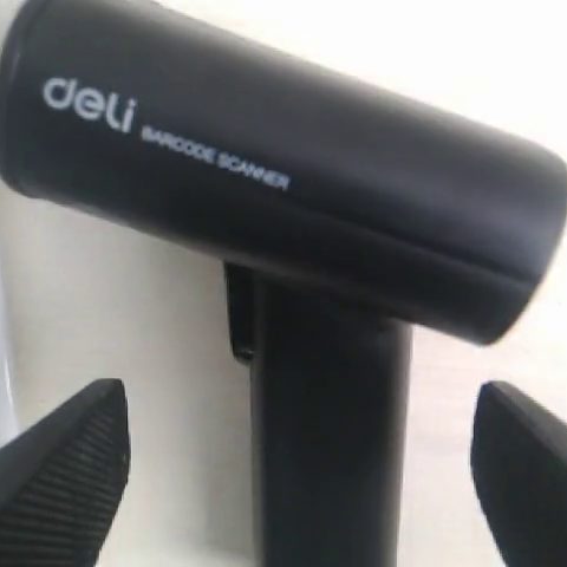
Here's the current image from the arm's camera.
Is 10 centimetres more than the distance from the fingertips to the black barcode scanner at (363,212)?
Yes.
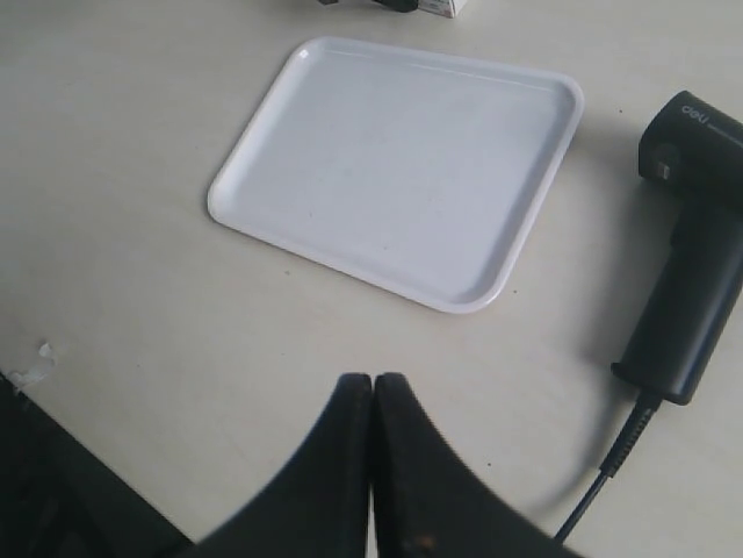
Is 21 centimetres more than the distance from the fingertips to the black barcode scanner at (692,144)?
No.
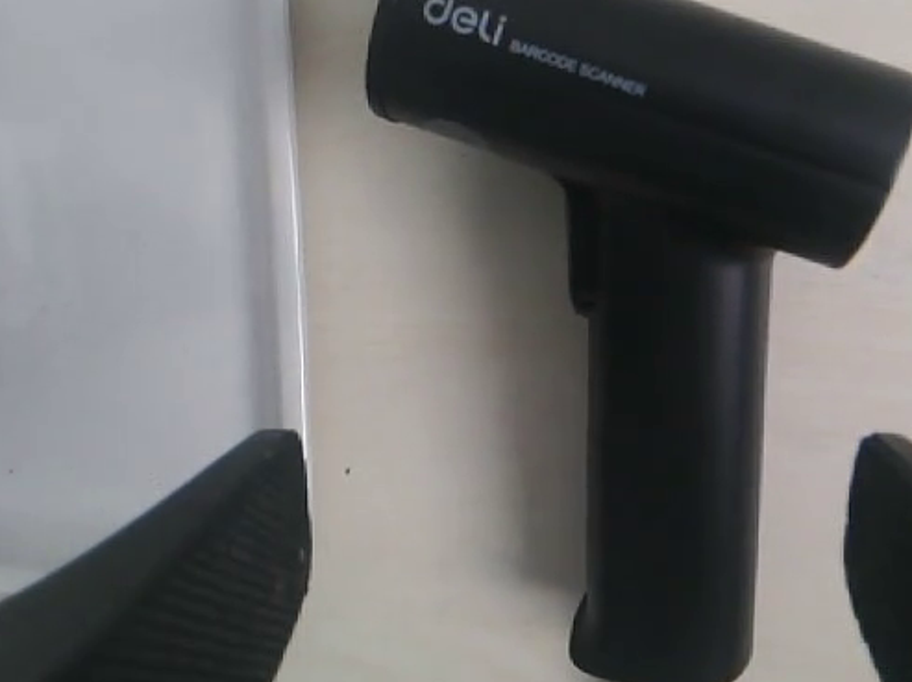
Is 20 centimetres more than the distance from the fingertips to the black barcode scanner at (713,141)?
Yes.
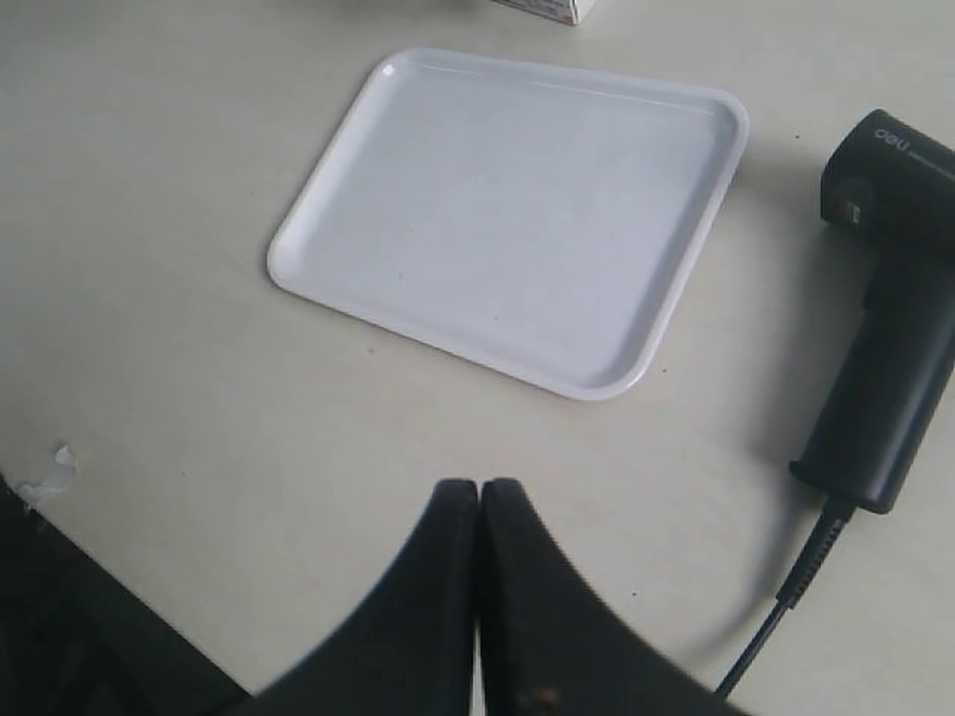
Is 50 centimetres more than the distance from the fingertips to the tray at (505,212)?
Yes.
